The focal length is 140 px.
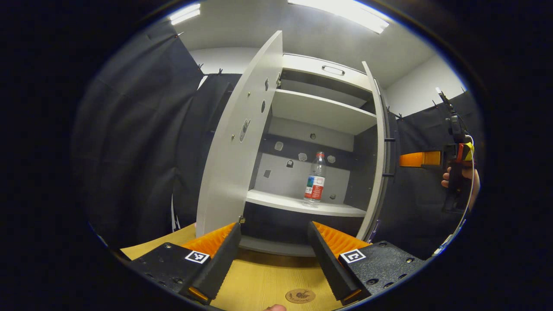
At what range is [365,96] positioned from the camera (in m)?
0.511

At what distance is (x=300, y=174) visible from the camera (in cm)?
69.3

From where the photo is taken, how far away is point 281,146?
704mm

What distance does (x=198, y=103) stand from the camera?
848 mm

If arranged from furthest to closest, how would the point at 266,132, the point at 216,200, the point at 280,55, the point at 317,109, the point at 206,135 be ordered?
the point at 206,135 → the point at 266,132 → the point at 317,109 → the point at 280,55 → the point at 216,200

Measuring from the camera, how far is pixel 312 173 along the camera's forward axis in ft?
1.575

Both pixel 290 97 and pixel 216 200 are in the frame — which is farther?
pixel 290 97

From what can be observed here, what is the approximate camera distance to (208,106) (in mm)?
892

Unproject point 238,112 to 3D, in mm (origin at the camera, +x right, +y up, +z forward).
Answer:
(-61, 85, 211)

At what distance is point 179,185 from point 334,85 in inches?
44.82

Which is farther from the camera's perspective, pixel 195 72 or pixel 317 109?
pixel 195 72

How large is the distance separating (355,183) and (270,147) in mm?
485

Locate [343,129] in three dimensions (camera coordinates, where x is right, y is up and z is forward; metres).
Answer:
(0.366, 0.171, 0.667)

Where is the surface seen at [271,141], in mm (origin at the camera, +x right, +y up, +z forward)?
(-17, 90, 707)

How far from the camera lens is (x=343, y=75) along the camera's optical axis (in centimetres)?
47.1

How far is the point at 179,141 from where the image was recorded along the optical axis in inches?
30.03

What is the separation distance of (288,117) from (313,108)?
0.176 metres

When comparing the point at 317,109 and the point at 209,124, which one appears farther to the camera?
the point at 209,124

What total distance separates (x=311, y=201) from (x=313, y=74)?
23.53 inches

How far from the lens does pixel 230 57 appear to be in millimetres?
1133

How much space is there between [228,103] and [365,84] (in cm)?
64.2

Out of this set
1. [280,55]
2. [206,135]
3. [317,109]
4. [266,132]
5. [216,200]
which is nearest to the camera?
[216,200]

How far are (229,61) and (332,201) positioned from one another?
5.691 ft
